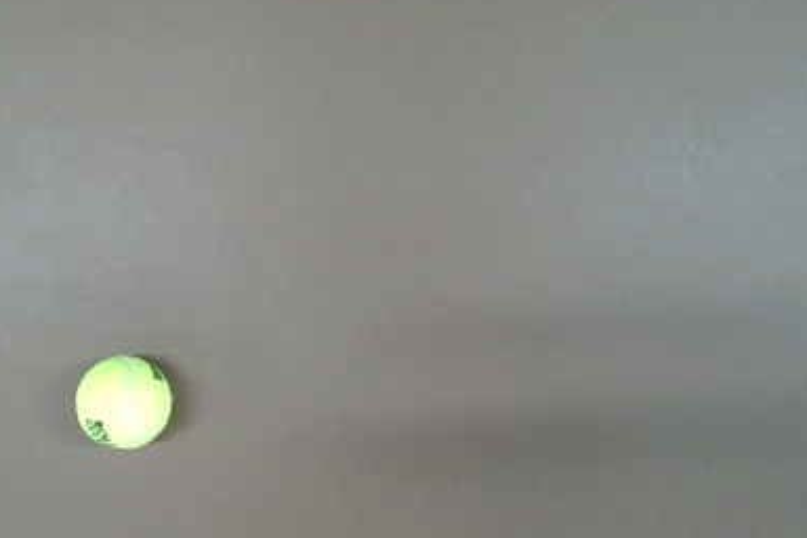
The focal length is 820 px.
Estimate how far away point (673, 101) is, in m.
0.607
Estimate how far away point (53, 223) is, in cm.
61.7
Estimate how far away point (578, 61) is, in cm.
60.4
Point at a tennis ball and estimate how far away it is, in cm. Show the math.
Pixel: (122, 402)
Edge pixels: (76, 402), (171, 402)
Apparent size = 171 - 76 = 95 px
Physical size ≈ 6.8 cm
Depth = focal length * physical size / apparent size = 820 * 6.8 / 95 = 58.7 cm
